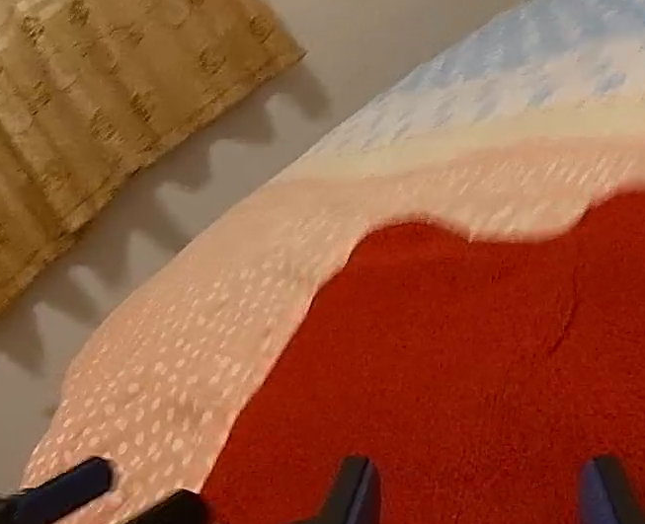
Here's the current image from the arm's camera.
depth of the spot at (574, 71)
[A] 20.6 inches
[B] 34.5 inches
A
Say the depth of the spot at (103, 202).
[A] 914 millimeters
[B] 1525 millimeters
B
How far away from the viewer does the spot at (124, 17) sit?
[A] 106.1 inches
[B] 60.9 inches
B
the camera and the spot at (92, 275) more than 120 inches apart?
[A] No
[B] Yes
A
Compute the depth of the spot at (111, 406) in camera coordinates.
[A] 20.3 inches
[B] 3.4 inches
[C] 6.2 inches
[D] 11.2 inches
A
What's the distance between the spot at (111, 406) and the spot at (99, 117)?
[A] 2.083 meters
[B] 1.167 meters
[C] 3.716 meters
B
